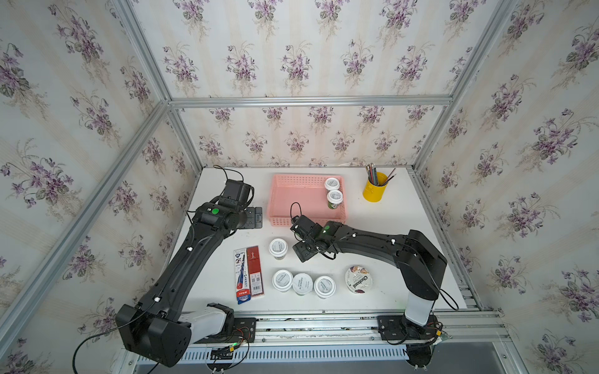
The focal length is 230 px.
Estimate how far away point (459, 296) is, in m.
0.828
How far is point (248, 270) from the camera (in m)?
0.867
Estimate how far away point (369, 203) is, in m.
1.080
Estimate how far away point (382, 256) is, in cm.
52.0
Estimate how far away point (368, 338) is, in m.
0.743
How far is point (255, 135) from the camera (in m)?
1.126
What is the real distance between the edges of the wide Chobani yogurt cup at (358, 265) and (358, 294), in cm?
9.5
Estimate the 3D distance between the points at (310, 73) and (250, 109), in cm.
30.4
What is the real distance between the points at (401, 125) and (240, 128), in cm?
77.1
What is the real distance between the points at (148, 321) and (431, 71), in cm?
117.9
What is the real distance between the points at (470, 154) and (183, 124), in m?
1.229
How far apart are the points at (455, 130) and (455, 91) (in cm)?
15.7
